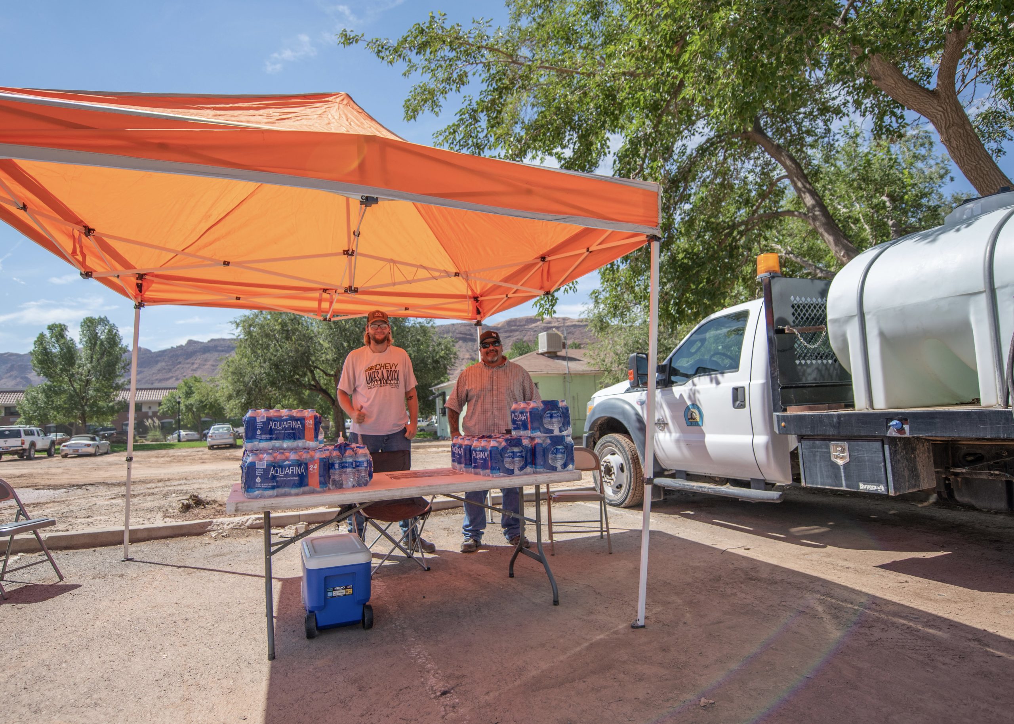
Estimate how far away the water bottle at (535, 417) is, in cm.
407.8
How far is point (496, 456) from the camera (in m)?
3.89
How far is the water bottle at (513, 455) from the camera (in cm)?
390.8
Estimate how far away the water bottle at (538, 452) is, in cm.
400.0
